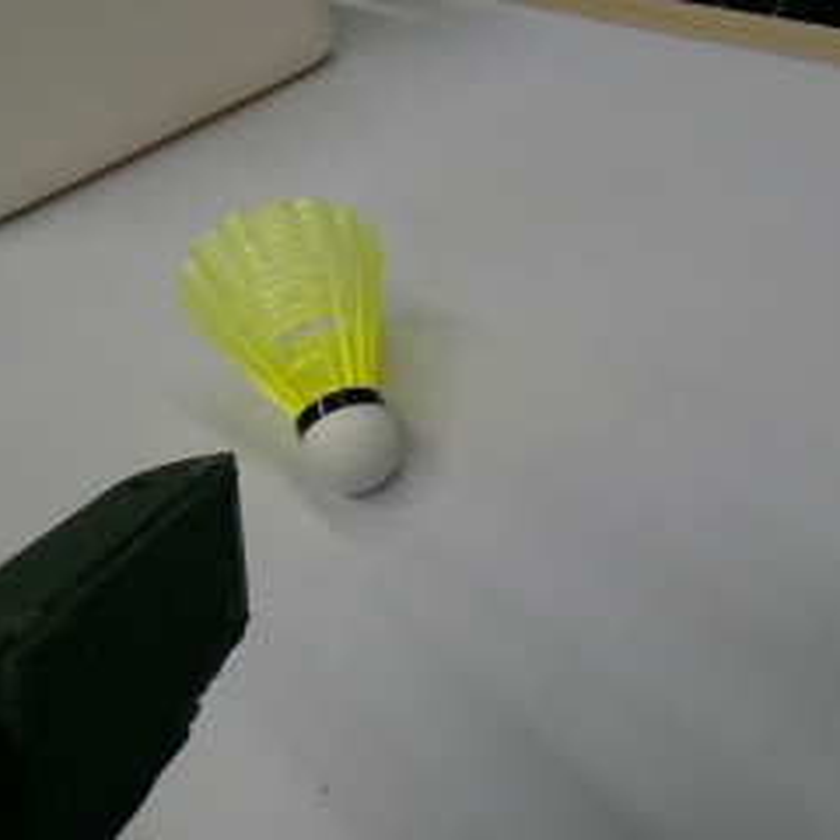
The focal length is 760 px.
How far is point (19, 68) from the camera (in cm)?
32.3
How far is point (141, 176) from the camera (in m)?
0.371
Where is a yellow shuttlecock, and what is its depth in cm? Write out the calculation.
Location: (285, 271)
Edges: (261, 386), (381, 284)
Apparent size = √((381 - 261)² + (386 - 284)²) = 157 px
True size ≈ 4.8 cm
Distance from the camera = focal length · true size / apparent size = 760 · 4.8 / 157 = 23.2 cm
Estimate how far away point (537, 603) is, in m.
0.185
